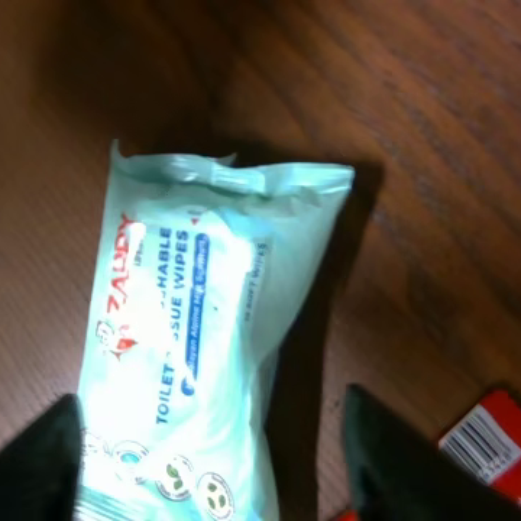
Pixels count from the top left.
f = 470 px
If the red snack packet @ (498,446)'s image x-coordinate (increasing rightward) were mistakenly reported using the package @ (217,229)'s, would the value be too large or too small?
too small

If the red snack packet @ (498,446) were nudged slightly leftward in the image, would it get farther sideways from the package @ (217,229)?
no

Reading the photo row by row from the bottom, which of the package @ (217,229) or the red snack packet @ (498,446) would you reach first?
the red snack packet

